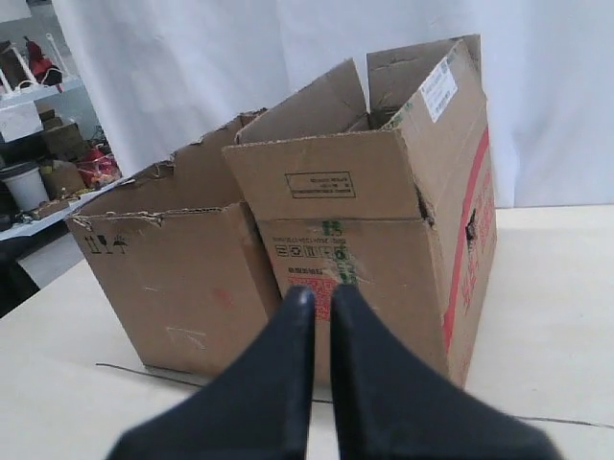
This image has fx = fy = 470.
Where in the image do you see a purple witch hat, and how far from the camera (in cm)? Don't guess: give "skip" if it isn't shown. skip
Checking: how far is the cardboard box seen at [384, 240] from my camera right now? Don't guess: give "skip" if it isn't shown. About 32.9 cm.
